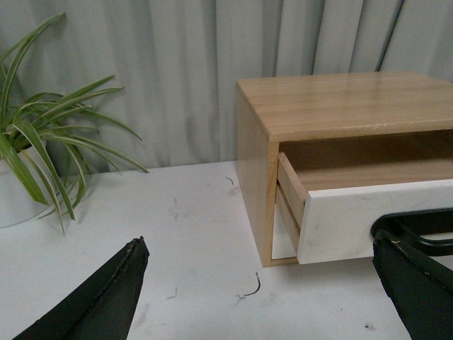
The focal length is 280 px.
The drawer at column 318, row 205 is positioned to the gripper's right.
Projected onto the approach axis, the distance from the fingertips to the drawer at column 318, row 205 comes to 4 inches.
